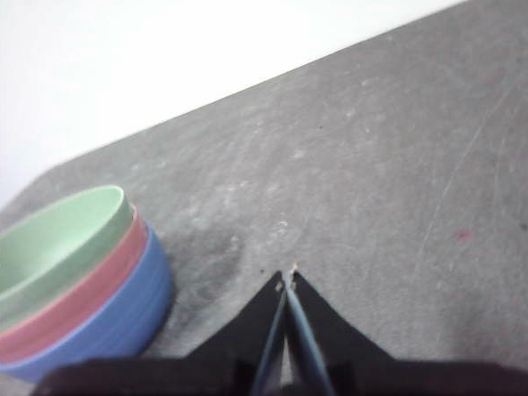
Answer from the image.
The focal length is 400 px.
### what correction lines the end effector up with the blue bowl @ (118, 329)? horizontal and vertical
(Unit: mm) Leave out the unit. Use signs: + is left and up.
117, -111

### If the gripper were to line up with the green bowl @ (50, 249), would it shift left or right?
left

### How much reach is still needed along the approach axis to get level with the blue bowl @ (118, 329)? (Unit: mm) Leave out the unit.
114

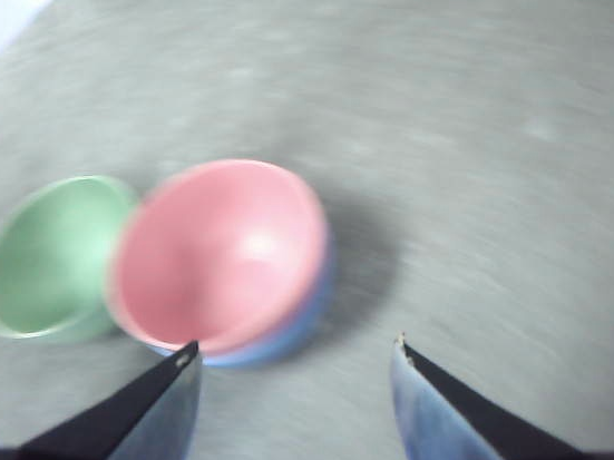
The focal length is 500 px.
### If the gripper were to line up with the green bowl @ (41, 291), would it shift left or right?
left

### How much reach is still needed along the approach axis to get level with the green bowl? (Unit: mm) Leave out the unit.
312

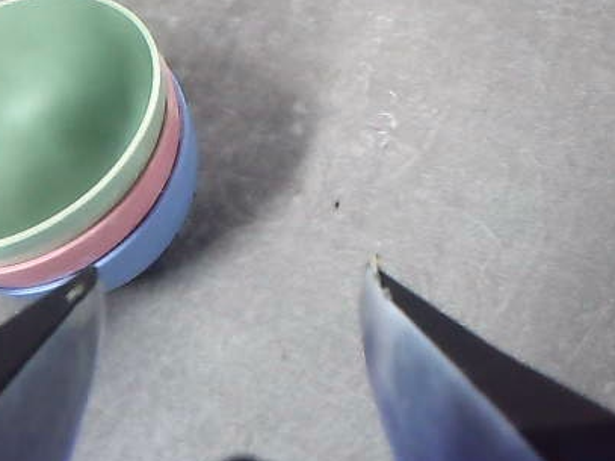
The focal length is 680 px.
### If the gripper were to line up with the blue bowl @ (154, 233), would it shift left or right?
left

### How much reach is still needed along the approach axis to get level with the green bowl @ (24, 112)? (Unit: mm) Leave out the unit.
255

